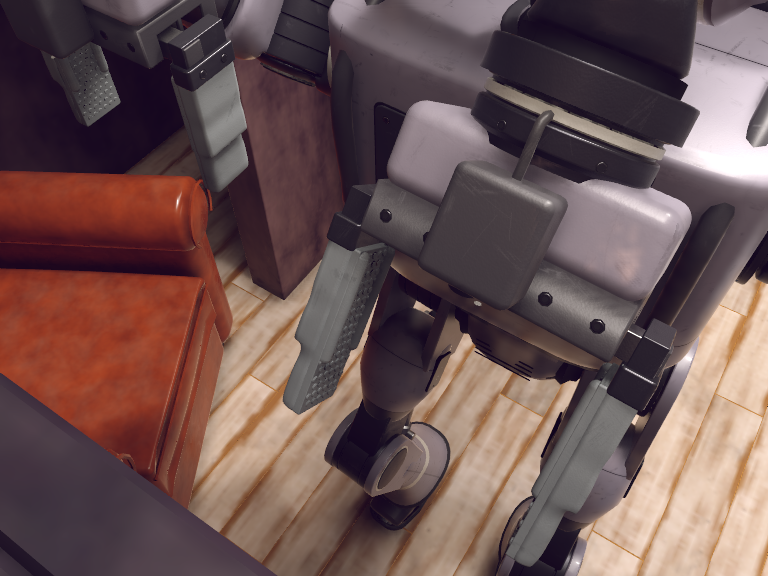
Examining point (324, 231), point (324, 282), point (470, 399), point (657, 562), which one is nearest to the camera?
point (324, 282)

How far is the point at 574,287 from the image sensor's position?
0.705 ft

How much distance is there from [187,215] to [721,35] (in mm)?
1049

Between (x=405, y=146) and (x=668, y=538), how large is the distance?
149.3 centimetres

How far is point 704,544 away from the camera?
4.815 ft

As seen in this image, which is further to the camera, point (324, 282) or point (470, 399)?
point (470, 399)

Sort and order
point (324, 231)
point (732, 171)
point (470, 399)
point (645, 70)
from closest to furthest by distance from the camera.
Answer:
point (645, 70), point (732, 171), point (470, 399), point (324, 231)

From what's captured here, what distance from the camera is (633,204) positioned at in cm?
20.4

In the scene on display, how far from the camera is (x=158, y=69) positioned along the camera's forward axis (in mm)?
2072

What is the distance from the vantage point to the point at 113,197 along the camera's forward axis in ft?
4.359

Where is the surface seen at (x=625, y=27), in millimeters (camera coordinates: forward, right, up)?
(191, 66, 71)

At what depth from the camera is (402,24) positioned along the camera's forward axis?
0.494m

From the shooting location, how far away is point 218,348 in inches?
64.53

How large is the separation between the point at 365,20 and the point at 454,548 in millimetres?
1228

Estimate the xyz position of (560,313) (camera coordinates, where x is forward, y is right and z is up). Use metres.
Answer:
(0.218, 0.055, -0.008)

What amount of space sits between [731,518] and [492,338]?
97.9cm

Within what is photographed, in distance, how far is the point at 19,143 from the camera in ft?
5.850

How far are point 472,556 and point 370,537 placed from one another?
217mm

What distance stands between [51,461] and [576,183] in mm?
159

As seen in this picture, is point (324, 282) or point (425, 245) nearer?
point (425, 245)

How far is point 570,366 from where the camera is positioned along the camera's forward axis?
87.3 cm

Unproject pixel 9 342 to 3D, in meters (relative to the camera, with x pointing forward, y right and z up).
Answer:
(1.330, -0.712, -0.104)

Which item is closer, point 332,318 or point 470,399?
point 332,318
